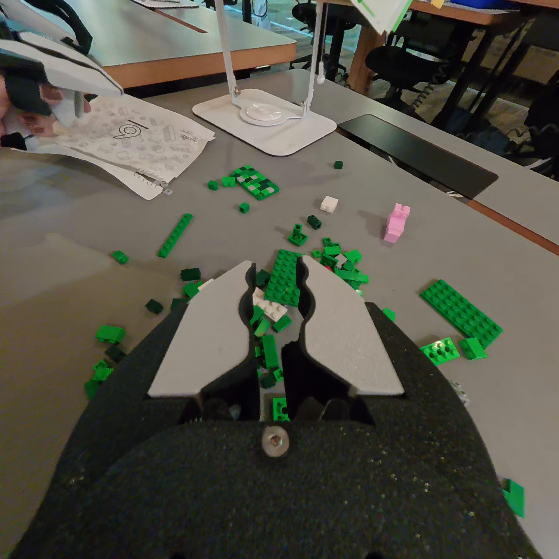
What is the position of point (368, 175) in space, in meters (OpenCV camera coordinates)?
(0.128, -0.151, 0.339)

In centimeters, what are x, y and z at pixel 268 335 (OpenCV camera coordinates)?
(-0.9, 4.5, 18.7)

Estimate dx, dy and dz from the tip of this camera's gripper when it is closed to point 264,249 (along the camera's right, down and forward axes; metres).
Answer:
(-0.015, -0.022, 0.104)

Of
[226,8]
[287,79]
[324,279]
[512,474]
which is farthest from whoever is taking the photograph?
[226,8]

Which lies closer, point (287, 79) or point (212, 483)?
point (212, 483)

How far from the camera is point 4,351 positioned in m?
0.18

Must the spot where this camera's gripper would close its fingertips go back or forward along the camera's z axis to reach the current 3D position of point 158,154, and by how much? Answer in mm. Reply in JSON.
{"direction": "forward", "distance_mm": 185}

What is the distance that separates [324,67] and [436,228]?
267.0cm

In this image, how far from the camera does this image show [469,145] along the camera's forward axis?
0.41m

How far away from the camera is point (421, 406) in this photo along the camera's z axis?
6.0 cm

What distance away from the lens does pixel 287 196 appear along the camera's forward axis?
30.1 cm

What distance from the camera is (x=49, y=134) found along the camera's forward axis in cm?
27.1

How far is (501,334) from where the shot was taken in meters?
0.21

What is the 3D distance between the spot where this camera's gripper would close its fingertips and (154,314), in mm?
125

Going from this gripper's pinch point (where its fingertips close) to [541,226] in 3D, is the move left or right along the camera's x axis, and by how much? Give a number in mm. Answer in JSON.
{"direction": "right", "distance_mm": 330}

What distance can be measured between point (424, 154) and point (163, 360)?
471mm

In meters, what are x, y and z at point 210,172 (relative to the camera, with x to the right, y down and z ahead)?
(-0.095, -0.145, 0.319)

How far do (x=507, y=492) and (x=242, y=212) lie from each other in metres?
0.31

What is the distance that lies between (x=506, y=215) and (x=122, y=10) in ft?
3.38

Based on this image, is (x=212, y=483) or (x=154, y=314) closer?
(x=212, y=483)

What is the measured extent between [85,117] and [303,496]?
1.661ft

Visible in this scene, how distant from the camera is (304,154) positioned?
0.36m

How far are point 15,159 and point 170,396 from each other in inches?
17.58

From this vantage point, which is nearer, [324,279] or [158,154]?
[324,279]

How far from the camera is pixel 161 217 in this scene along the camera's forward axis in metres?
0.27

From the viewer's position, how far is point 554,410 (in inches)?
6.89

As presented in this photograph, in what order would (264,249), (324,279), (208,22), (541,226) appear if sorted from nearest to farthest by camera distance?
(324,279), (264,249), (541,226), (208,22)
